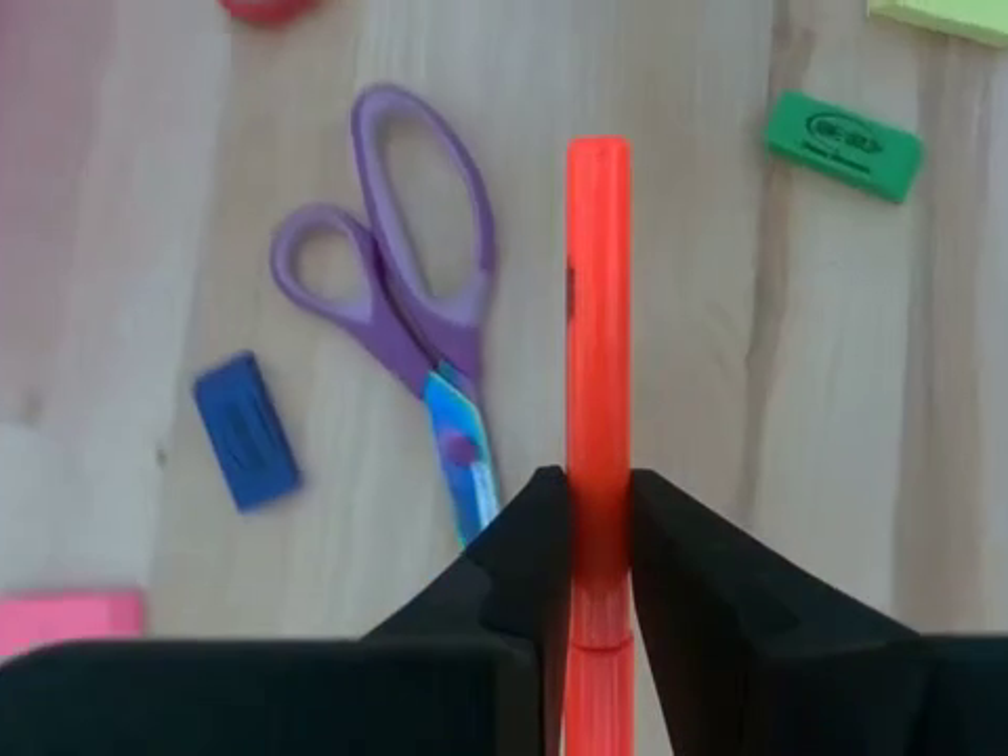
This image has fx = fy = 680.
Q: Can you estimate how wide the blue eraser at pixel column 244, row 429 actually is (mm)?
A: 23 millimetres
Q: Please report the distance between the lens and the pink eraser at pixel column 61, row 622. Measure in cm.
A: 21.7 centimetres
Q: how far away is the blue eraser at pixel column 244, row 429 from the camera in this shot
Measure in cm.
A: 21.8 centimetres
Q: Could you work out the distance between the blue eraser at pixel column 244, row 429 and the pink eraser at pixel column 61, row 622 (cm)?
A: 8.6 centimetres
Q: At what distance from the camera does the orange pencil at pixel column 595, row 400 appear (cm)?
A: 9.8 centimetres
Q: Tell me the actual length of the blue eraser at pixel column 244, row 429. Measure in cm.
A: 4.8 centimetres
